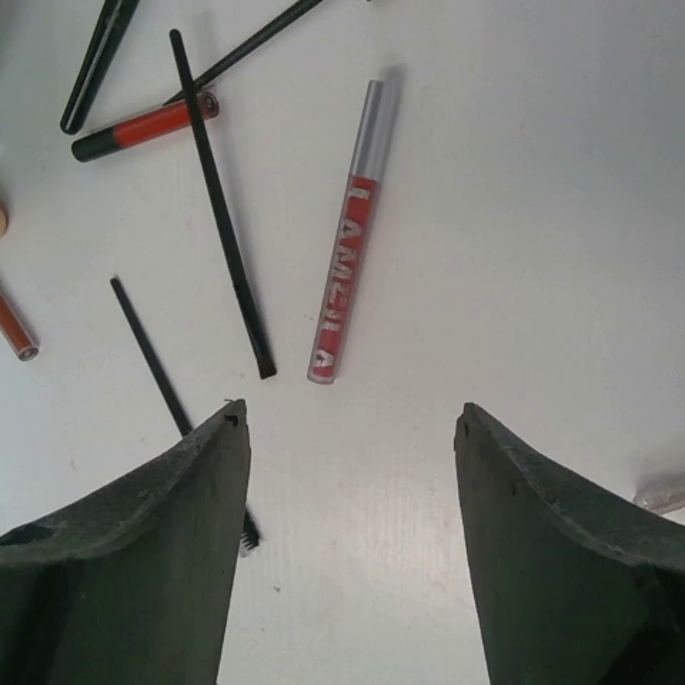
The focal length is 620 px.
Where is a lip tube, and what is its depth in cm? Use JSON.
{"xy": [368, 163], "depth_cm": 26.1}
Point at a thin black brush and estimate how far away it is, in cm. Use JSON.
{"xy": [254, 328], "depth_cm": 30.4}
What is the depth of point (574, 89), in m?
0.225
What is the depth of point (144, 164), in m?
0.340
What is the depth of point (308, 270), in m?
0.291
